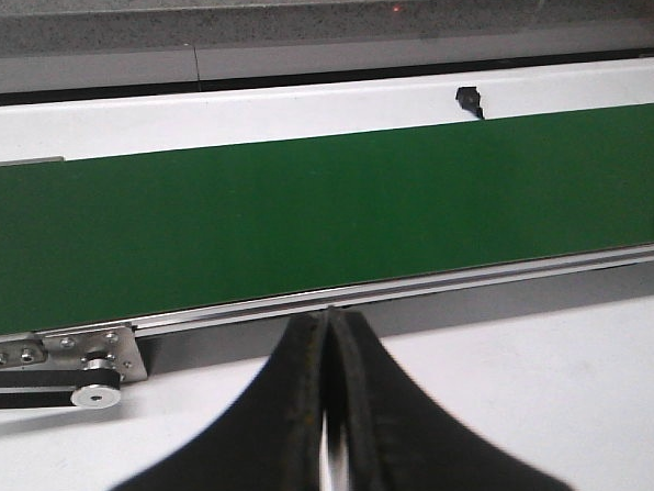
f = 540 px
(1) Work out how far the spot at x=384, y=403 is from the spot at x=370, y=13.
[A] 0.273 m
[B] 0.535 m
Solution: B
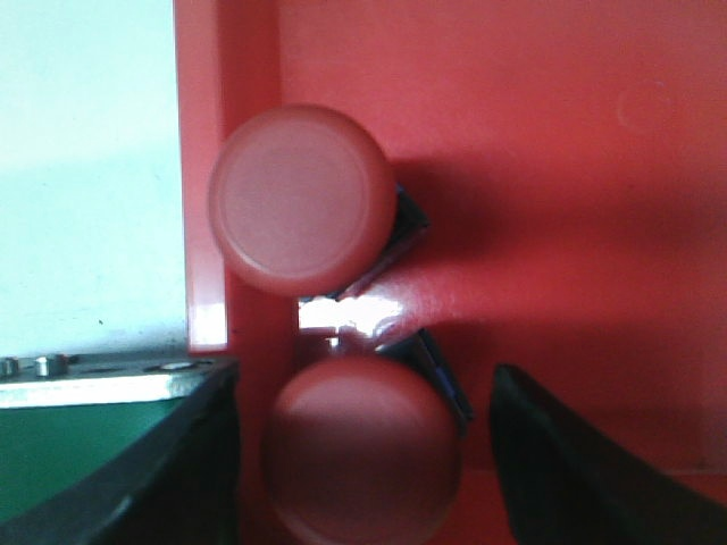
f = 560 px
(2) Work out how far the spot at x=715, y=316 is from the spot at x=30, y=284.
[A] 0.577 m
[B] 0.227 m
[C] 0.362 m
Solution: B
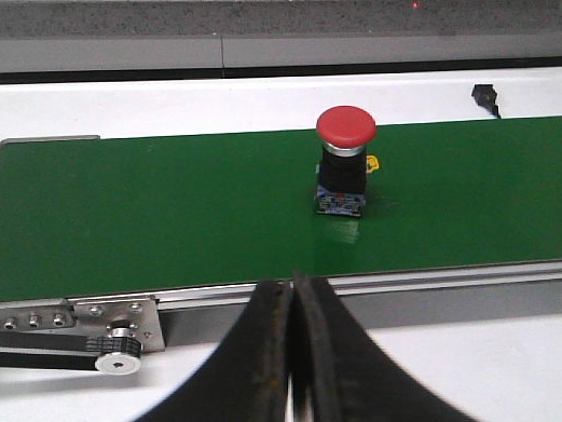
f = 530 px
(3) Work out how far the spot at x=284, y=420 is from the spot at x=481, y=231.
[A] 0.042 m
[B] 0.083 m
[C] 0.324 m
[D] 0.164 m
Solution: C
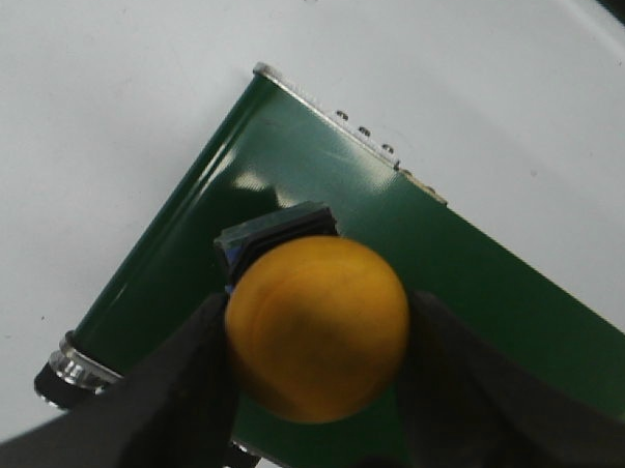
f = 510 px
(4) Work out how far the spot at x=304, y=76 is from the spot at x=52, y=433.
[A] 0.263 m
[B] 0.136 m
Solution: A
